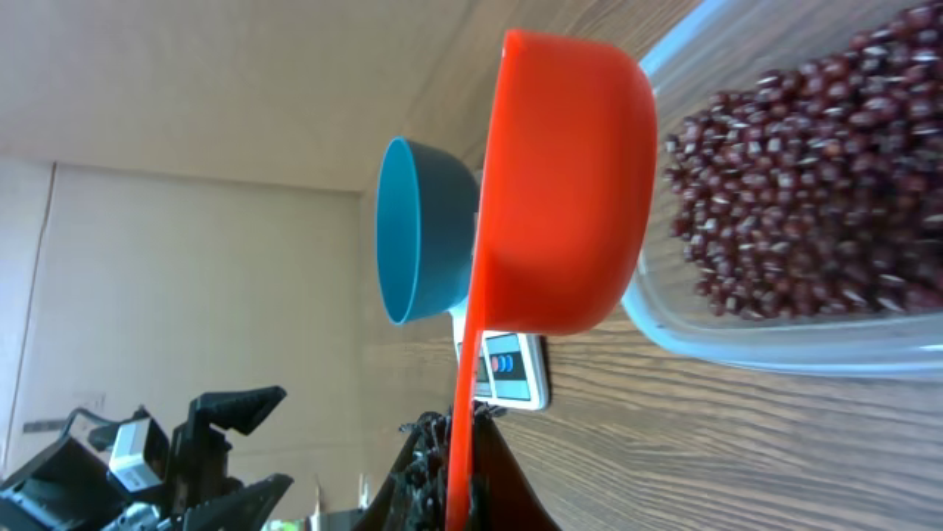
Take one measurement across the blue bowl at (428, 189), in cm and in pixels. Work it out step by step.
Physical size ≈ 14.1 cm
Edge pixels: (415, 319), (432, 148)
Size in pixels = √((432 − 415)² + (319 − 148)²) = 172 px
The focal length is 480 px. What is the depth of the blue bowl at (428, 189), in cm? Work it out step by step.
Depth = focal length × physical size / size in pixels = 480 × 14.1 / 172 = 39.3 cm
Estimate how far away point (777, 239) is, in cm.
16.7
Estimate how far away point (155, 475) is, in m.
0.384
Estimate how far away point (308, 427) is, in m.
1.110
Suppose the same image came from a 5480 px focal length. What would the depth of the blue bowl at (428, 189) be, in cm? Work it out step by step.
Depth = focal length × physical size / size in pixels = 5480 × 14.1 / 172 = 449.2 cm
